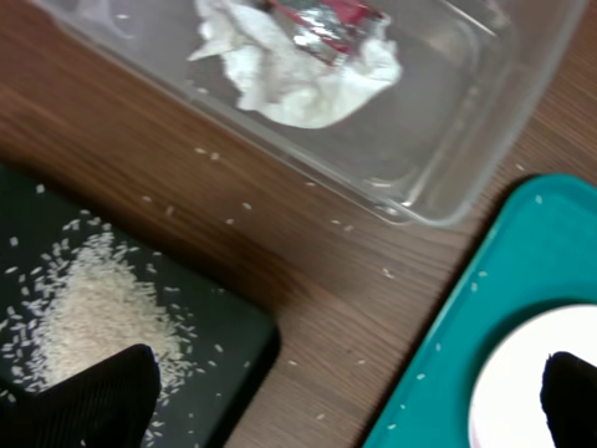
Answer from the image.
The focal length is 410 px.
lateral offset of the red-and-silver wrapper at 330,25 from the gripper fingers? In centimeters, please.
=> Left: 1.4 cm.
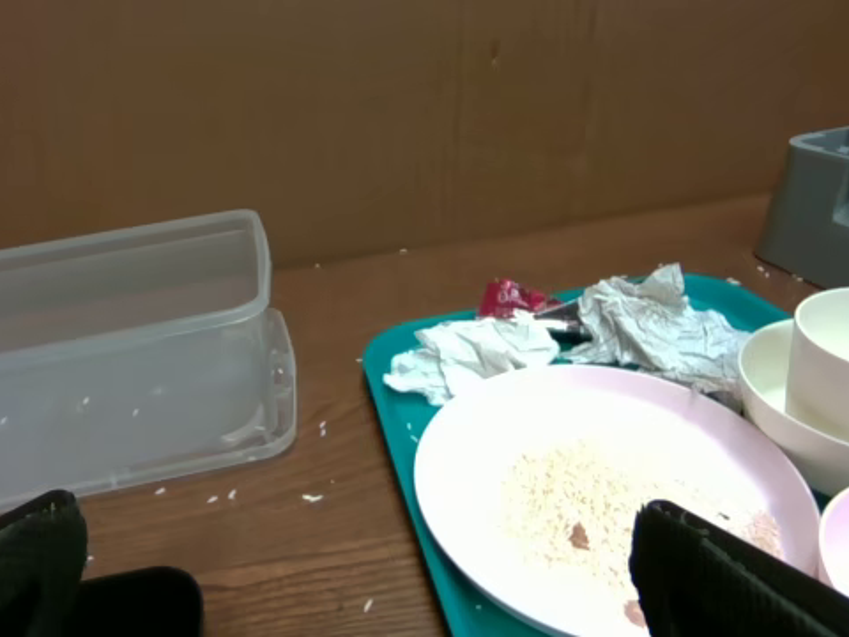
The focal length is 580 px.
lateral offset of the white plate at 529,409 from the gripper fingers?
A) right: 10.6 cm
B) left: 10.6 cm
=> A) right: 10.6 cm
